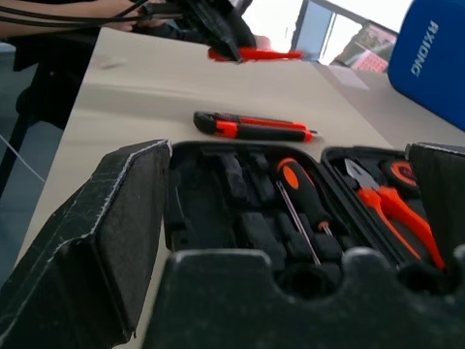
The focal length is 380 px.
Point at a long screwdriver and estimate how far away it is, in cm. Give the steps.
Position in the image: (302, 192)
Edges: (293, 204), (317, 192)
Apparent size = √((317 − 293)² + (204 − 192)²) = 27 px
Real size ≈ 2.3 cm
Depth = focal length × real size / apparent size = 380 × 2.3 / 27 = 32.4 cm
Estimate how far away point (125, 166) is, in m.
0.073
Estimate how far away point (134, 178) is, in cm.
7.4
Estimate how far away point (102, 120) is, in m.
0.383
